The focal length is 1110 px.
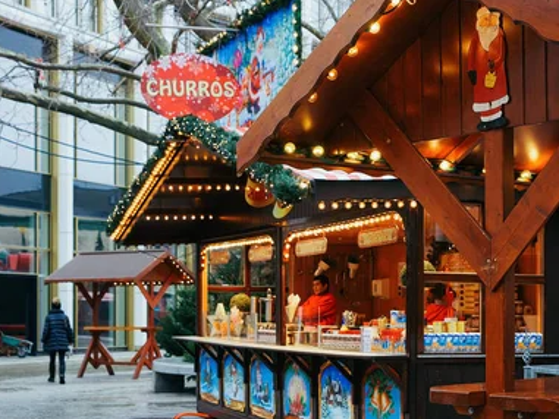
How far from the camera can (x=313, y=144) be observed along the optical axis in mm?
7505

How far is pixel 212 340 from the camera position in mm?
14701

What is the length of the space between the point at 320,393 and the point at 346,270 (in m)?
1.45

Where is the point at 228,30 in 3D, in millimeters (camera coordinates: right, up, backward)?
(-618, 2167, -13385)

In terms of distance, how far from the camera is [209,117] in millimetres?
12417

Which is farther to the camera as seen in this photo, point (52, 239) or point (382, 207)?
point (52, 239)

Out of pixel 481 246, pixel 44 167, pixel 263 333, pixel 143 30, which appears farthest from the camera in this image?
pixel 44 167

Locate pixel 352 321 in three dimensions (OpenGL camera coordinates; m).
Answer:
(0.78, -1.20, -11.83)

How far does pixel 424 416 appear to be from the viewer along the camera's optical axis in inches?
400

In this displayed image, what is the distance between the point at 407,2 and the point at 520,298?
17.5 ft

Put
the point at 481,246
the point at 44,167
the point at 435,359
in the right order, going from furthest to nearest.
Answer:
the point at 44,167 > the point at 435,359 > the point at 481,246

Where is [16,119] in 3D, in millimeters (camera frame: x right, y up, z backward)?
(-7288, 2511, -31223)

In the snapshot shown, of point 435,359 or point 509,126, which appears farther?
point 435,359

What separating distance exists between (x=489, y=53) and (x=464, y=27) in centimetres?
37

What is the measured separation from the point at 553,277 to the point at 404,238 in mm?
1592

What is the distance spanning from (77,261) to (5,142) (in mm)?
8645

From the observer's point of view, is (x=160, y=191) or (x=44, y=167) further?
(x=44, y=167)

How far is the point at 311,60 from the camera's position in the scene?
6.53m

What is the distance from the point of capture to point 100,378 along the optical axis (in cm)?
2257

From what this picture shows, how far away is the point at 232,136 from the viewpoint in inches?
450

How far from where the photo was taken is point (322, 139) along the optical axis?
7533 mm

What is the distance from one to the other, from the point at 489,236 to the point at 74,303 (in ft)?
91.3

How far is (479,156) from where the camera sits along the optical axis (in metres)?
8.23
